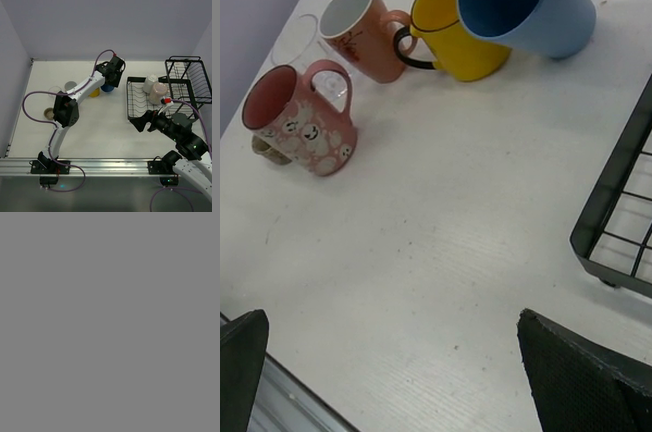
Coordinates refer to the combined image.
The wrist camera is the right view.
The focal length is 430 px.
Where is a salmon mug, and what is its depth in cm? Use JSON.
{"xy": [365, 33], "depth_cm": 48.2}
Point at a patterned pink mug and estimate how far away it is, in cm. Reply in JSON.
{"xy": [304, 119], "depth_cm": 48.2}
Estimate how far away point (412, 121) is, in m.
0.516
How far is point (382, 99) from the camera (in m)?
0.558
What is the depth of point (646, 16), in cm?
39.7
